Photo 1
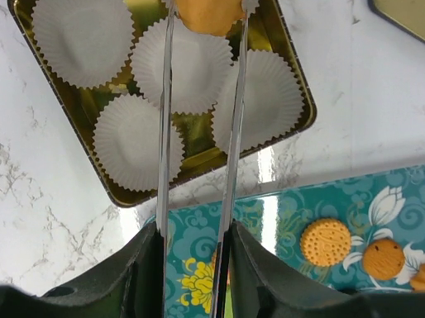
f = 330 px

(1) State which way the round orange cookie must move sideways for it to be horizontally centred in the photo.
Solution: left
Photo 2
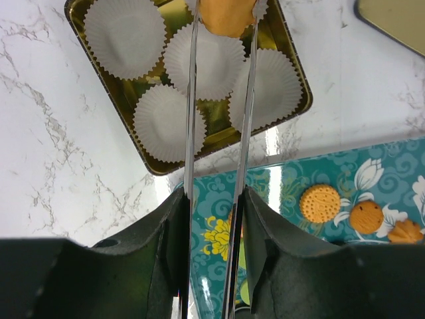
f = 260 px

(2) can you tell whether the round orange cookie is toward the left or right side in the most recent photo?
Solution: right
